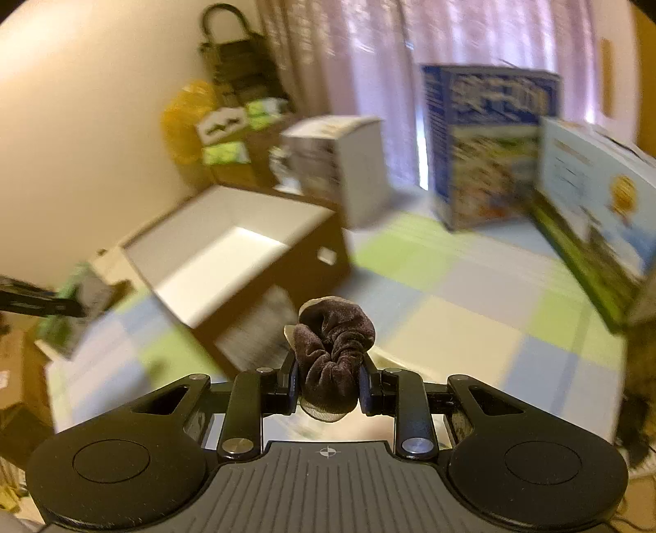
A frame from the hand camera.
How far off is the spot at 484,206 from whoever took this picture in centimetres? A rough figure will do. I'd estimate 46 cm.
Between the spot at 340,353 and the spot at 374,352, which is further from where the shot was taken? The spot at 374,352 is the more distant one.
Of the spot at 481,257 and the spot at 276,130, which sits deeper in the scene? That would be the spot at 276,130.
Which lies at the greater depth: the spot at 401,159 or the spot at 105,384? The spot at 401,159.
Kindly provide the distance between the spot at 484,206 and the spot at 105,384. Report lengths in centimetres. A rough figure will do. Roughly 69 cm.
